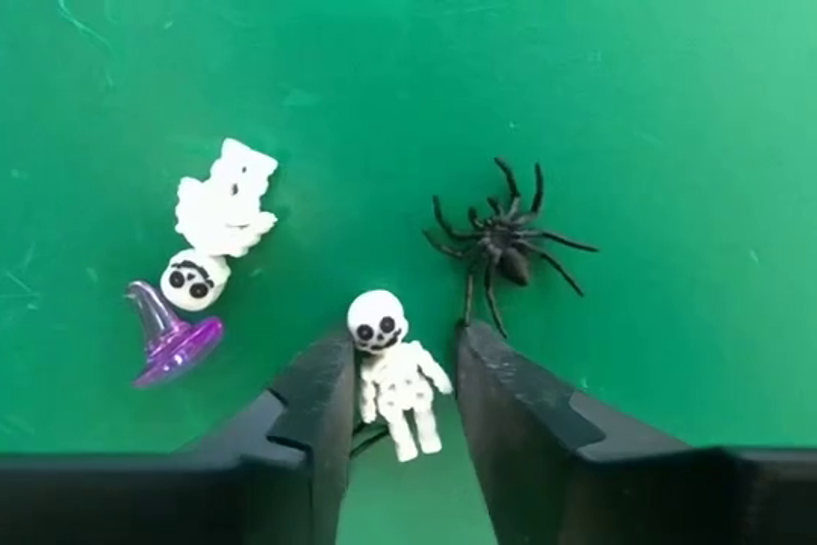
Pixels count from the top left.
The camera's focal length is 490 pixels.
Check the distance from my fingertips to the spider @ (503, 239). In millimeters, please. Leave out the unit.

33

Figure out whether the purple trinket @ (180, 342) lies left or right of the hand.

left

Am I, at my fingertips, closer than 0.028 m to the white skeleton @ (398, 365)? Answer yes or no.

Yes

